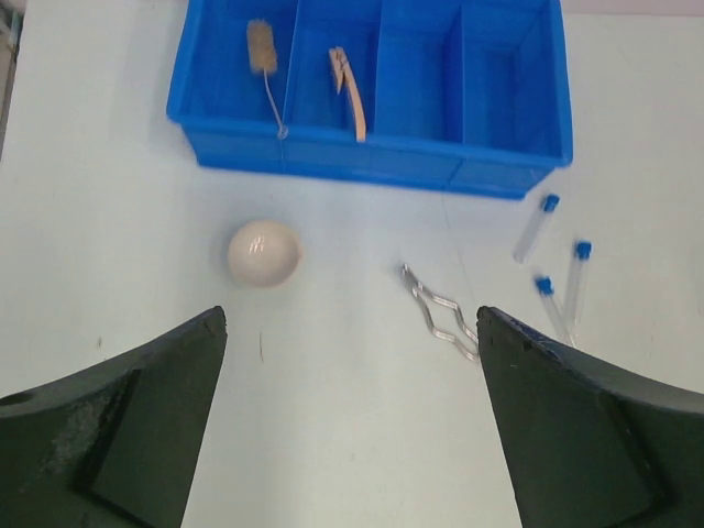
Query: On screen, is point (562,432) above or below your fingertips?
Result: Point (562,432) appears below the fingertips in the shot.
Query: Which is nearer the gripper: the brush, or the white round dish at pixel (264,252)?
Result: Comparing the brush with the white round dish, the fingertips are nearer to the white round dish.
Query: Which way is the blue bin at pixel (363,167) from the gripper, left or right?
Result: Aligning the TCP with the blue bin requires a shift to the right.
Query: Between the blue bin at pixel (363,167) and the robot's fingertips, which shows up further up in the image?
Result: In the image, the blue bin at pixel (363,167) appears further up.
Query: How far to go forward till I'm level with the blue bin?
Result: Looking down the gripper's axis, the fingertips are behind the blue bin by 249 millimeters.
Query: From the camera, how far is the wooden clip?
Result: From the viewpoint of this photo, the wooden clip is 386 millimeters away.
